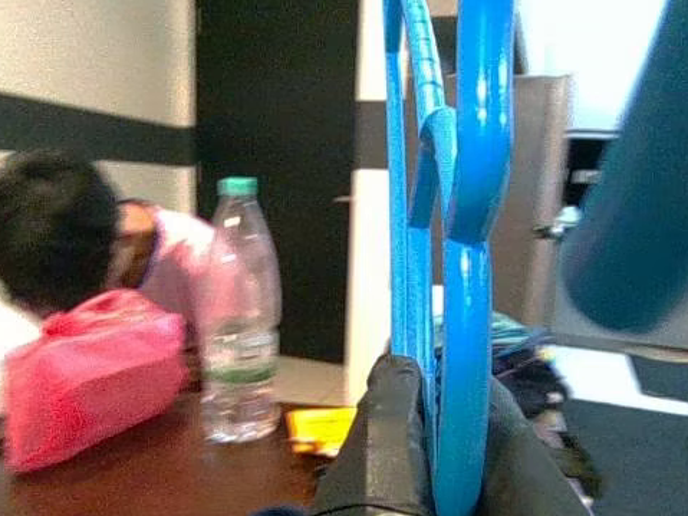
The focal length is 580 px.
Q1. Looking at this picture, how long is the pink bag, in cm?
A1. around 19.3 centimeters

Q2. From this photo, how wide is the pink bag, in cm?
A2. around 13.3 centimeters

